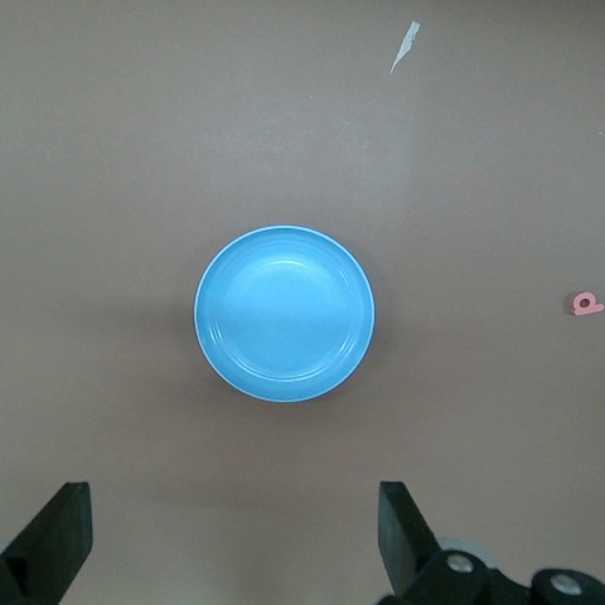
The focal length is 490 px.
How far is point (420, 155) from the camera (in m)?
0.524
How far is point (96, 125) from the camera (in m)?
0.529
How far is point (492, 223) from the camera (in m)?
0.534
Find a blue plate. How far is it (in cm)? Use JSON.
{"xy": [284, 309], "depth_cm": 55.6}
